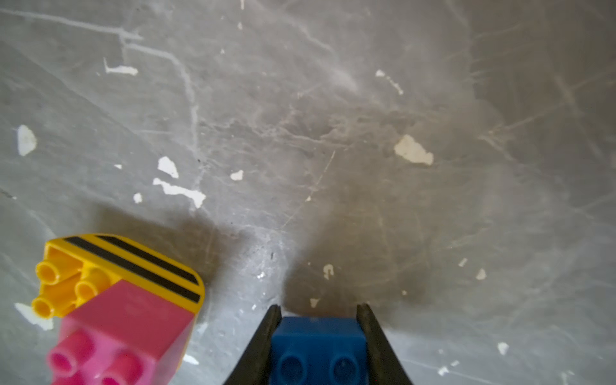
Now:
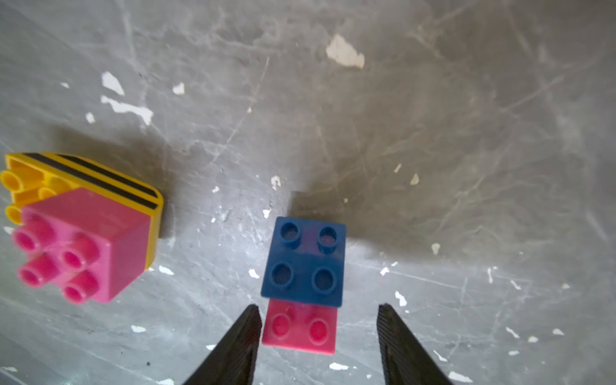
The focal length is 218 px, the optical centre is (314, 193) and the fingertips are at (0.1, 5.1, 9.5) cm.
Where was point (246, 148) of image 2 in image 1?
[300, 235]
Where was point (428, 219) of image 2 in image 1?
[495, 316]
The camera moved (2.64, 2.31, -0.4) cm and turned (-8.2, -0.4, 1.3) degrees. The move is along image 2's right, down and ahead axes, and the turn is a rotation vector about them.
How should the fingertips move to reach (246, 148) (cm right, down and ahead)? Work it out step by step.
Same point in image 1: (300, 235)
Lens distortion: small
Without the rotation = (300, 235) rotated by (8.2, 0.4, -1.3) degrees = (302, 204)
Parallax in x = 302 − 246 = 56 px
Pixels from centre = 302 − 314 = -12 px
Depth = (focal length × move right − pixels from centre × move ahead) / parallax = (218 × 2.64 − (-12) × (-0.4)) / 56 = (575.52 − 4.8) / 56 = 570.72 / 56 = 10.2 cm
Right of the camera = (x − centre x) × depth / focal length = (246 − 314) × 10.2 / 218 = -3.2 cm
Down from the camera = (y − centre y) × depth / focal length = (148 − 193) × 10.2 / 218 = -2.1 cm
From the fingertips = (right, down, depth) − fingertips = (-3.2, -2.1, 10.2) − (0.1, 5.1, 9.5) = (-3.3, -7.2, 0.7) cm
Between the fingers? no
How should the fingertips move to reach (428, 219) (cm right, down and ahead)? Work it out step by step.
Same point in image 1: (495, 316)
Lens distortion: small
Without the rotation = (495, 316) rotated by (8.2, 0.4, -1.3) degrees = (488, 274)
Parallax in x = 488 − 428 = 60 px
Pixels from centre = 488 − 314 = 174 px
Depth = (focal length × move right − pixels from centre × move ahead) / parallax = (218 × 2.64 − 174 × (-0.4)) / 60 = (575.52 − (-69.6)) / 60 = 645.12 / 60 = 10.8 cm
Right of the camera = (x − centre x) × depth / focal length = (428 − 314) × 10.8 / 218 = 5.6 cm
Down from the camera = (y − centre y) × depth / focal length = (219 − 193) × 10.8 / 218 = 1.3 cm
From the fingertips = (right, down, depth) − fingertips = (5.6, 1.3, 10.8) − (0.1, 5.1, 9.5) = (5.5, -3.8, 1.3) cm
Between the fingers? no
